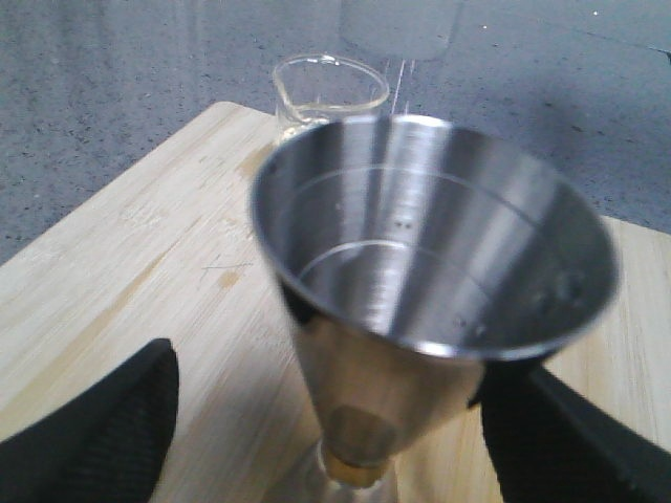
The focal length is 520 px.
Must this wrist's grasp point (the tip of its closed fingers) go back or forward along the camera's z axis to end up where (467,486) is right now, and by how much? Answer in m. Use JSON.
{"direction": "forward", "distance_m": 0.042}

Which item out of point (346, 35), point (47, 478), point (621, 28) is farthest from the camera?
point (621, 28)

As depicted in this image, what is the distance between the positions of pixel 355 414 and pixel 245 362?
0.363 ft

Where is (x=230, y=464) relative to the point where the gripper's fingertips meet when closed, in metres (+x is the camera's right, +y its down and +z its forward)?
(-0.031, 0.036, 0.037)

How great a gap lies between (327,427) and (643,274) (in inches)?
8.46

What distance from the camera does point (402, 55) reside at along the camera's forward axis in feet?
1.540

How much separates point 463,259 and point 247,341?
11.4 cm

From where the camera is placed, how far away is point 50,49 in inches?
15.01

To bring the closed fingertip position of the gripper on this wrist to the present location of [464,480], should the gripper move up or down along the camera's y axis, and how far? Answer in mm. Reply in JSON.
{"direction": "down", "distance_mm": 44}

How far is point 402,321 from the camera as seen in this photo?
10.7cm

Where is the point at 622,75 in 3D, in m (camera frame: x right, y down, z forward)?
(0.277, -0.149, 0.505)

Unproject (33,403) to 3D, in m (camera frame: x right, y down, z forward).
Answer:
(-0.093, 0.053, 0.160)

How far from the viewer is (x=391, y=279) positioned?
0.103 metres

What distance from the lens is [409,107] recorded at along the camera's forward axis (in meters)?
0.392

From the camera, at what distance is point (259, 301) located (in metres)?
0.203

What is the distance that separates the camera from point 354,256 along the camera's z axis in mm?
98

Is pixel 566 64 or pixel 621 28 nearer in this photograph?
pixel 566 64

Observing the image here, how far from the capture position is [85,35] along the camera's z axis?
0.409m

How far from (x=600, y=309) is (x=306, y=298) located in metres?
0.036

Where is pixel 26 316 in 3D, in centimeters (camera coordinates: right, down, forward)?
(-10.8, 3.0, 18.3)

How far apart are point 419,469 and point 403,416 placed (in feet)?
0.326

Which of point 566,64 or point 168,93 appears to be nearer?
point 168,93

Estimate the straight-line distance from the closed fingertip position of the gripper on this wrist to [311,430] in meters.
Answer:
0.058

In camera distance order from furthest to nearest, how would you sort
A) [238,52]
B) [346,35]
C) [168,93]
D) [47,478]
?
[346,35] > [238,52] > [168,93] > [47,478]

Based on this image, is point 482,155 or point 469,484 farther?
point 469,484

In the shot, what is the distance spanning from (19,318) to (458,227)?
0.163 meters

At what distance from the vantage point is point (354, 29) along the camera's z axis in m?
0.502
